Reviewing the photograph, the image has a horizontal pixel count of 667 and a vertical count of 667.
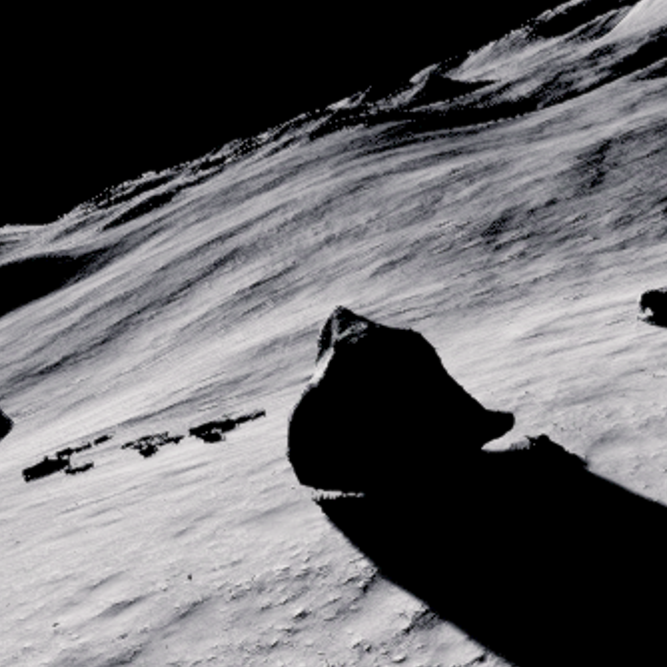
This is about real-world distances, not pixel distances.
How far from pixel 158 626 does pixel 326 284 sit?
41598 millimetres

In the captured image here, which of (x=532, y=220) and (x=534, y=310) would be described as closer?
(x=534, y=310)

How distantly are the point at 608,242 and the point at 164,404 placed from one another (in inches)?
938

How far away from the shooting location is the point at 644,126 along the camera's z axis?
187ft

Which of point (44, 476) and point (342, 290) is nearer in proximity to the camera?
point (44, 476)

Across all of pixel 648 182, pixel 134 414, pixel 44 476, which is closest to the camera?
pixel 44 476

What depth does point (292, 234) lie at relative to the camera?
75907mm

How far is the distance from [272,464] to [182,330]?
46.4 metres

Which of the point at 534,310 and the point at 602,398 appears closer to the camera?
the point at 602,398

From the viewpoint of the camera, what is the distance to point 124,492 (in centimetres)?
1310

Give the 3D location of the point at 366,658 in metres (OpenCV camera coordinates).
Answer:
(0.29, 2.87, 5.24)

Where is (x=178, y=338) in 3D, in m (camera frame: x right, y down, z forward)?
(-12.40, 0.81, 54.41)

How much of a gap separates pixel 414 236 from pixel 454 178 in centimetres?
1900

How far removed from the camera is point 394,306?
1278 inches

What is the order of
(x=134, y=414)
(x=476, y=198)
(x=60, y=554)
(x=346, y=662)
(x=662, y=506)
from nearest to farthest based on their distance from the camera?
(x=346, y=662) < (x=662, y=506) < (x=60, y=554) < (x=134, y=414) < (x=476, y=198)

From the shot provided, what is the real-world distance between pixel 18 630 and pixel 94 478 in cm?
856

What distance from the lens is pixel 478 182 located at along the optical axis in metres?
61.0

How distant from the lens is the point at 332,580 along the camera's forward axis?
6.69 meters

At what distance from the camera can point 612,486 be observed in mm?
7006

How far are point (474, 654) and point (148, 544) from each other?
19.7ft

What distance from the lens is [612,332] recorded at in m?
17.2

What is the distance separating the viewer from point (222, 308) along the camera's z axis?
5757cm

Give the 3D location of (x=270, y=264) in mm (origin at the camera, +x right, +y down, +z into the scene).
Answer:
(-5901, -6268, 66306)
